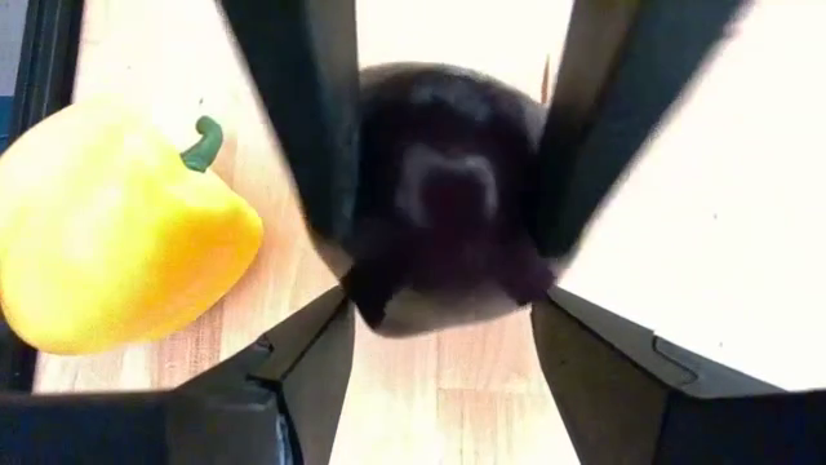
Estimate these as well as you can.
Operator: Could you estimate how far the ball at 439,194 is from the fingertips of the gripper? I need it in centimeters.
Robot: About 4.0 cm from the ball at 439,194.
